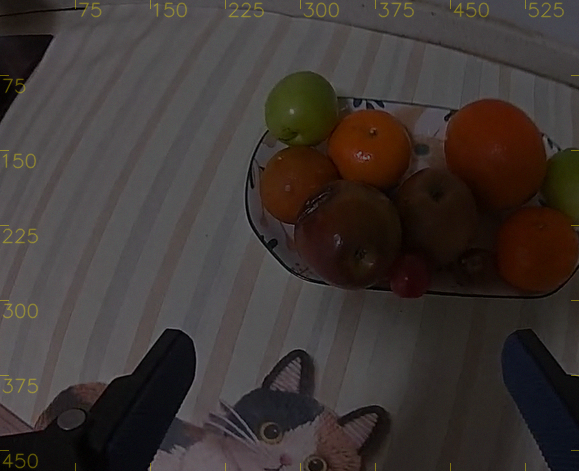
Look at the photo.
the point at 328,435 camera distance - 26.2 centimetres
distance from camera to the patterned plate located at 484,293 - 25.7 centimetres
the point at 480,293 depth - 25.7 centimetres
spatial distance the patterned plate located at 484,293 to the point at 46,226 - 37.5 centimetres
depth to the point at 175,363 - 10.5 centimetres
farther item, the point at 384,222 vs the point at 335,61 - the point at 335,61
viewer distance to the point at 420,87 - 35.8 centimetres
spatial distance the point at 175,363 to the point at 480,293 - 22.1 centimetres
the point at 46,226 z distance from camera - 34.1 centimetres
